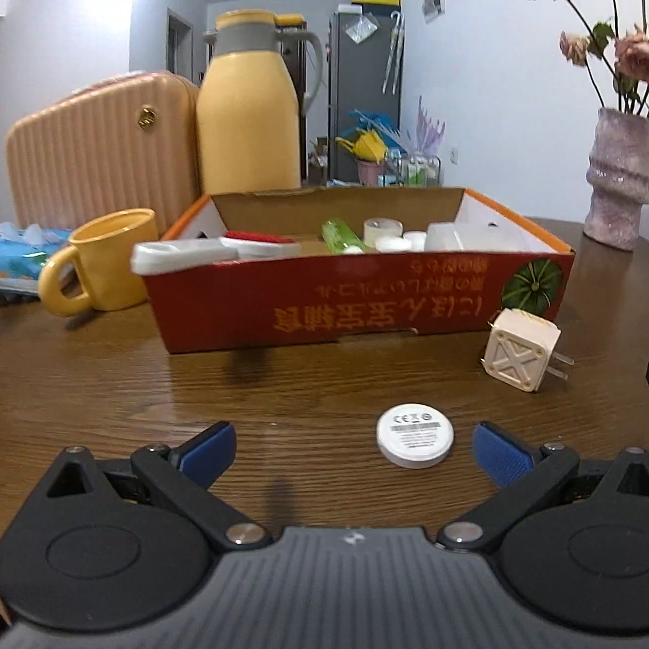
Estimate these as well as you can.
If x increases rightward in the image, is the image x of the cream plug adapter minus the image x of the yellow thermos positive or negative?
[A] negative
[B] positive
[B]
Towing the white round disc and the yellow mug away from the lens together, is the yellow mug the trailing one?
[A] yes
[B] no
[B]
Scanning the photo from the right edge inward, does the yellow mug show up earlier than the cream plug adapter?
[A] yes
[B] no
[B]
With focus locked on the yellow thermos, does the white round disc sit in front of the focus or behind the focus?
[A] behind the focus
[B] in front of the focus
[B]
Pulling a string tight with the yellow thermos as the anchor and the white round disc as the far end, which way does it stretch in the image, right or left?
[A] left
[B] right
[B]
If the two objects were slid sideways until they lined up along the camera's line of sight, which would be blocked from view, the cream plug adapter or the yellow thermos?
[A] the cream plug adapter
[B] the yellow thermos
[B]
